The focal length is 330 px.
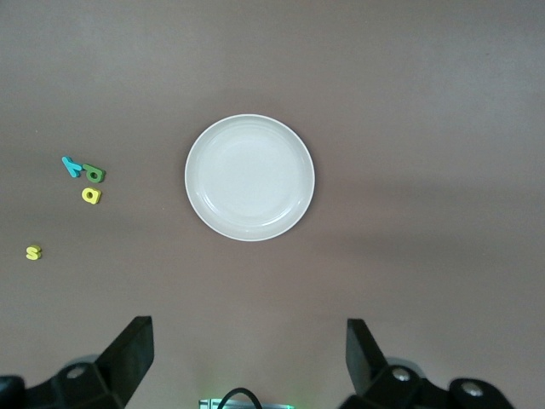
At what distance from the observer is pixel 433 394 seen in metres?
0.101

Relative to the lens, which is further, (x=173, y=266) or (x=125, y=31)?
(x=173, y=266)

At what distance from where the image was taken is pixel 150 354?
5.74 inches

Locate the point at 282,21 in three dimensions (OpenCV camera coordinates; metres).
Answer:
(0.011, -0.260, 0.461)

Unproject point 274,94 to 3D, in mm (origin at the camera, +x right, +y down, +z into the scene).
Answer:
(0, -166, 490)

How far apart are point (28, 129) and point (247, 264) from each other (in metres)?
0.410

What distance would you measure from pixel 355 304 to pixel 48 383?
551 millimetres

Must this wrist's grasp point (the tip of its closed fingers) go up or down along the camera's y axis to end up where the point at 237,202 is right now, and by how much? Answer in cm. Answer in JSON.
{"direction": "up", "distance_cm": 6.5}

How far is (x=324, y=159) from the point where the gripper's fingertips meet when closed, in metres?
0.389

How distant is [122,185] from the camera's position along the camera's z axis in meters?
0.538

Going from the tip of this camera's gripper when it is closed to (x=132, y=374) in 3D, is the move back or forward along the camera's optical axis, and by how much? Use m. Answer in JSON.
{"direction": "back", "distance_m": 0.037}

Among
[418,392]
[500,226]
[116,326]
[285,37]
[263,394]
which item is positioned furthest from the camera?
[263,394]

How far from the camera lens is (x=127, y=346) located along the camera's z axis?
0.403 ft

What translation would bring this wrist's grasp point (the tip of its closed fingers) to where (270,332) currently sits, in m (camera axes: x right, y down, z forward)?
(0.003, 0.179, 0.454)

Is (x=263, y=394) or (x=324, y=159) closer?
(x=324, y=159)

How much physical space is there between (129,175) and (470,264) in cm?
59.6

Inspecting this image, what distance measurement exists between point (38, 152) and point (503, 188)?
2.460 ft

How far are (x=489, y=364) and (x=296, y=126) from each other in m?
0.584

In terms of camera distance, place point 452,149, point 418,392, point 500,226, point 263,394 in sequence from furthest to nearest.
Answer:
point 263,394
point 500,226
point 452,149
point 418,392

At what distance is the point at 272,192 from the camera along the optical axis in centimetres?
53.1

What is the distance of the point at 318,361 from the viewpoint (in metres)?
0.636

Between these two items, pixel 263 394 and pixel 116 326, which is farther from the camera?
pixel 263 394

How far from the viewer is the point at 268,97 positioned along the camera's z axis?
1.615 ft

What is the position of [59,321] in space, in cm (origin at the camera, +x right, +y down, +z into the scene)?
(-41.1, 22.1, 62.2)

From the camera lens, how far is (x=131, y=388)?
0.127 meters

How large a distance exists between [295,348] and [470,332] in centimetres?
32.7

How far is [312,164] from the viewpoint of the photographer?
0.499 m
